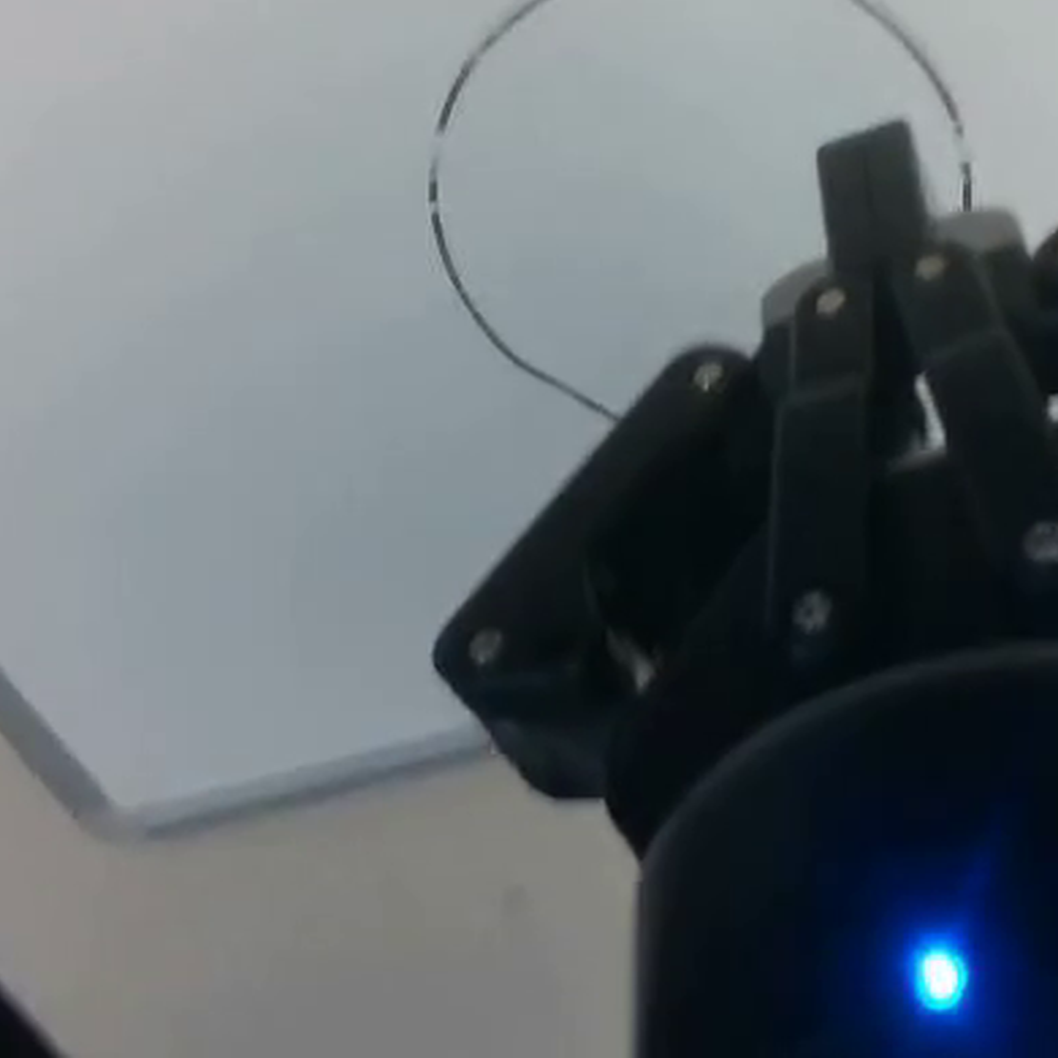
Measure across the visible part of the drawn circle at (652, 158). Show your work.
Real size: about 14.8 cm
Endpoints: (451, 285), (887, 11)
Size in pixels = sqrt((887 - 451)^2 + (285 - 11)^2) = 515 px
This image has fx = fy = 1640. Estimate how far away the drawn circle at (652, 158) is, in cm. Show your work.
Depth = focal length * real size / size in pixels = 1640 * 14.8 / 515 = 47.1 cm
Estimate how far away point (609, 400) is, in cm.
50.9
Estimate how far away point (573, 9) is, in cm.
43.6
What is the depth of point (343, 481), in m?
0.531
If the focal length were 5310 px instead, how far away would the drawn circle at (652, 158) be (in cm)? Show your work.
Depth = focal length * real size / size in pixels = 5310 * 14.8 / 515 = 152.6 cm
